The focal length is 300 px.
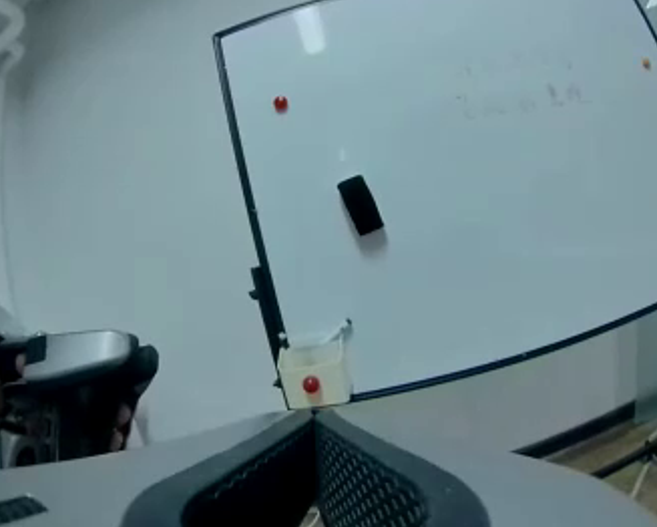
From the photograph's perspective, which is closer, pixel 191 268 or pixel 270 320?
pixel 270 320

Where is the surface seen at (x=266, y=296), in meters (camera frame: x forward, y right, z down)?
(0.631, -0.132, 0.071)

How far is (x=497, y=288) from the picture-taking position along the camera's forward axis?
57.5 centimetres

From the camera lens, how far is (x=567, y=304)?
559 millimetres

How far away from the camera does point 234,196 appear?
1.138m

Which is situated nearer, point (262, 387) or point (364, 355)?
point (364, 355)

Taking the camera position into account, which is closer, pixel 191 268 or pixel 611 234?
pixel 611 234

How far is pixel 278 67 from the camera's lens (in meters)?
0.593

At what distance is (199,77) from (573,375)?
1958 millimetres

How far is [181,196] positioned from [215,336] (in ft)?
1.957

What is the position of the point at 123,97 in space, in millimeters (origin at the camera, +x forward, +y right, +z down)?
(1200, -997, -806)

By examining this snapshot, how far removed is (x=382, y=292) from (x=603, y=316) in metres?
0.531

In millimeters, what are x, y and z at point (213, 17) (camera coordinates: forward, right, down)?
(1145, -542, -1162)

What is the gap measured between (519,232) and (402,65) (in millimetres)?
428

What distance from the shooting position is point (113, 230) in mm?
1222

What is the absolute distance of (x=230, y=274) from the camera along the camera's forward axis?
115.7 centimetres

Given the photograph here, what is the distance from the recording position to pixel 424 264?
0.589m

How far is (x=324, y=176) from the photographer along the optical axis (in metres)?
0.599

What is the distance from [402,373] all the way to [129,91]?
1649 mm

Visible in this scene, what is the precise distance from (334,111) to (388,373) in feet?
1.829

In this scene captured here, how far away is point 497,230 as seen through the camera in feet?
1.865
